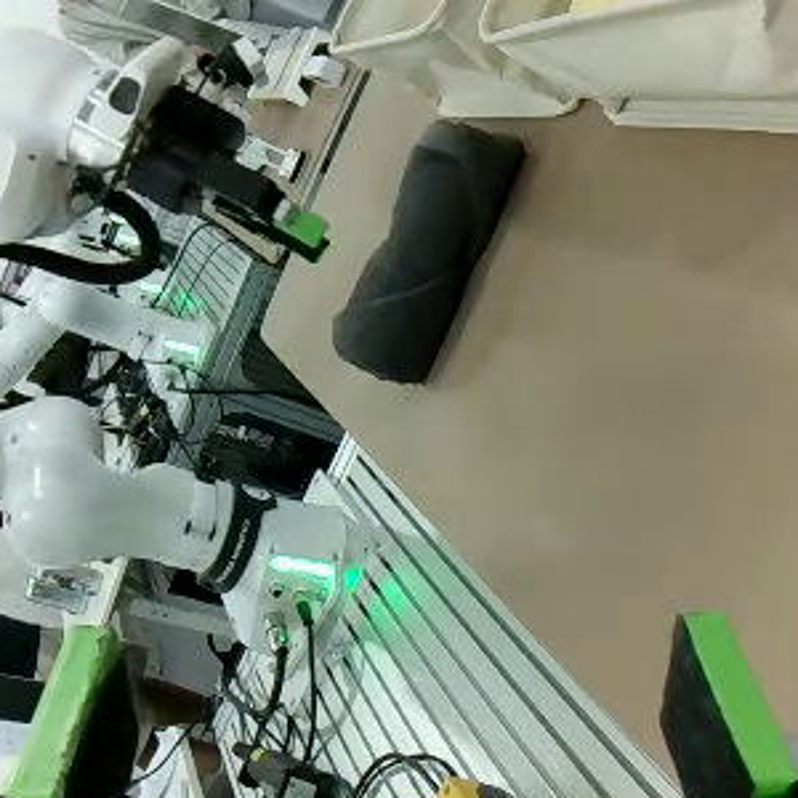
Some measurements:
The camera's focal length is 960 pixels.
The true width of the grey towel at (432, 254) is 3 inches.
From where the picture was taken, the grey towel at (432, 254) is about 29 inches away.
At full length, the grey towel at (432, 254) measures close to 8 inches.
